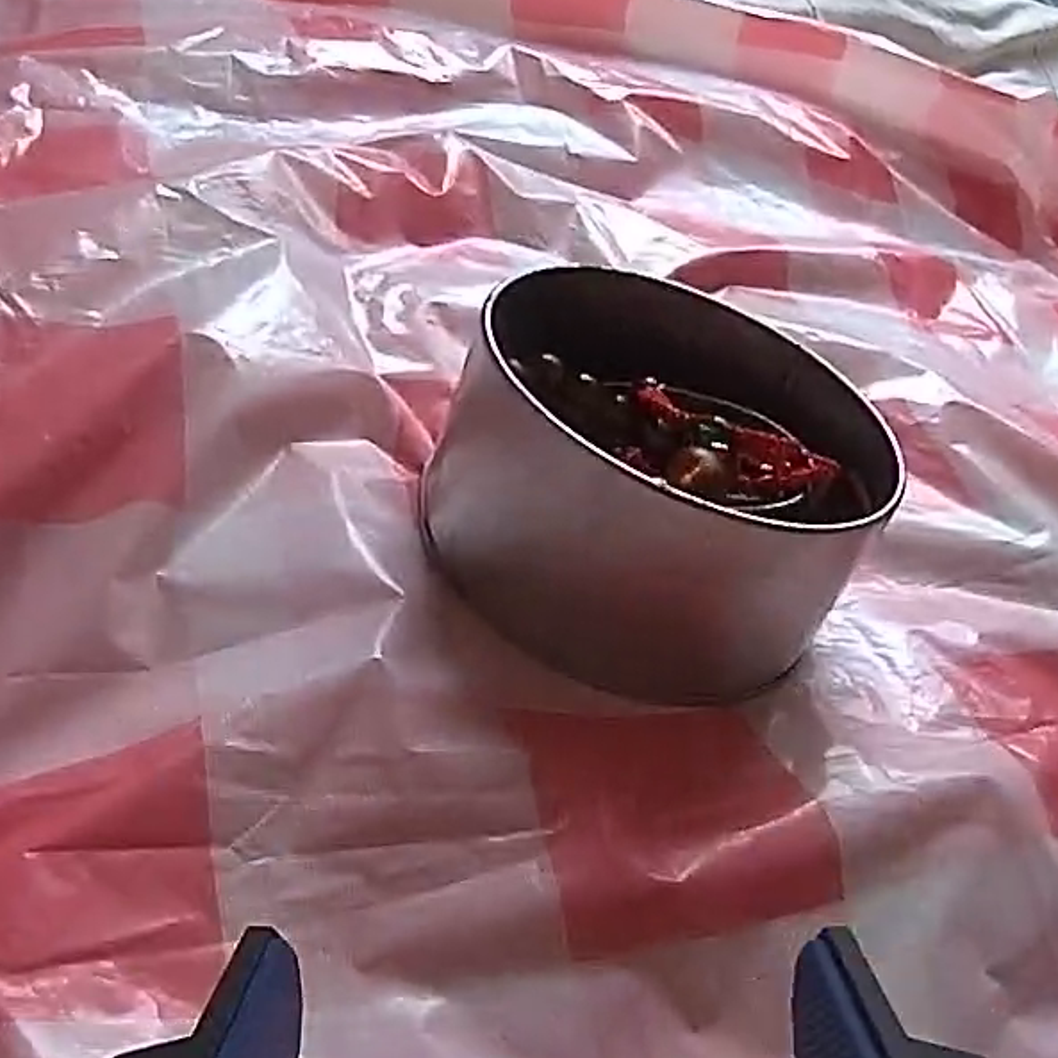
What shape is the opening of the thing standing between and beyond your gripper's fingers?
Its opening is round.

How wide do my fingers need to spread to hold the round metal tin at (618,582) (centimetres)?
8.7 cm

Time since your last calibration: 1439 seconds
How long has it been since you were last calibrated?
It has been 1439 seconds since my last calibration.

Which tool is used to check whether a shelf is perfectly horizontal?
A spirit level

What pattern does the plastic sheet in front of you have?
The plastic sheet has a checked pattern.

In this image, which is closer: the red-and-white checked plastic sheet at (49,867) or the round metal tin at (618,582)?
the red-and-white checked plastic sheet

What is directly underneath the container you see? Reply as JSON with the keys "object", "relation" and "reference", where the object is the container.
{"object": "metal container", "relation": "on", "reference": "plastic sheet"}

